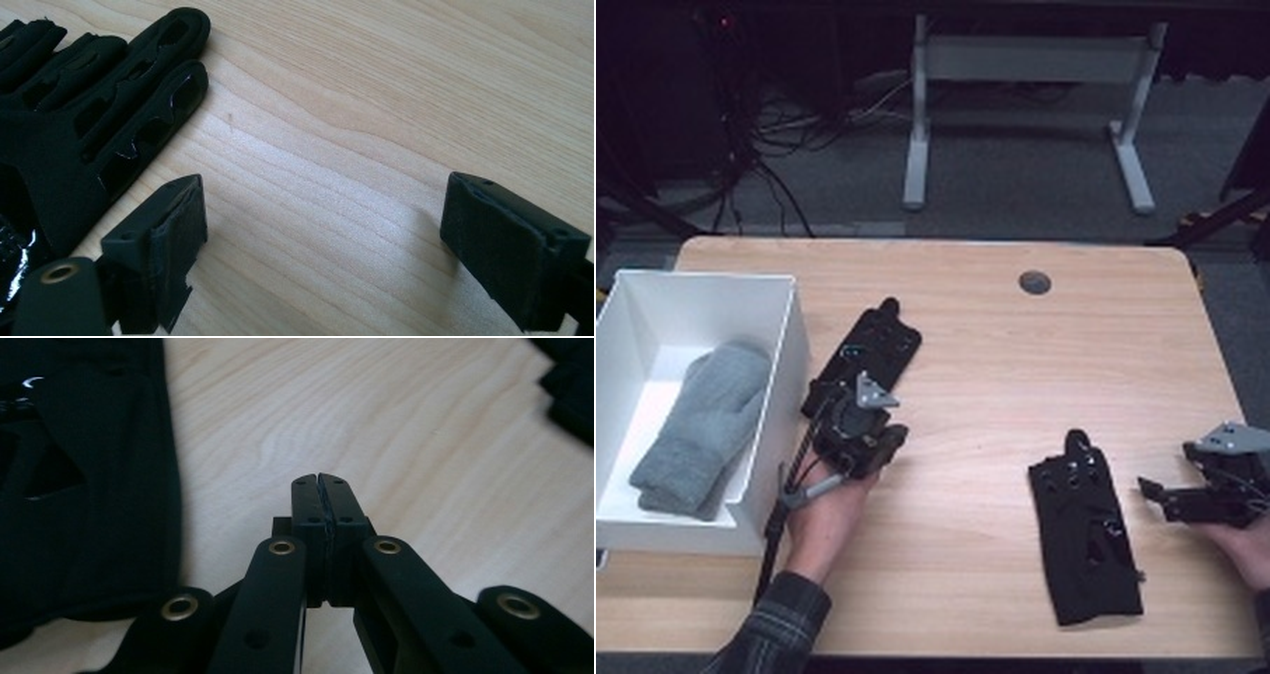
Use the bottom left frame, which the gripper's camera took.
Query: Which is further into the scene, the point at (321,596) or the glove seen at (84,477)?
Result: The glove seen at (84,477) lies farther out.
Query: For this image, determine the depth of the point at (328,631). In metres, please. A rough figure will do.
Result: Around 0.12m.
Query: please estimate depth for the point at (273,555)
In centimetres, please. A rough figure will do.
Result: It's roughly 7cm from the lens.
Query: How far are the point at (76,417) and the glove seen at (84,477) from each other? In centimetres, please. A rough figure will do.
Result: That's roughly 3cm.
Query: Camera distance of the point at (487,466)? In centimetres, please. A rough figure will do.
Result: About 16cm from the camera.
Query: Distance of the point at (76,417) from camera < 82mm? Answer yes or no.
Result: no
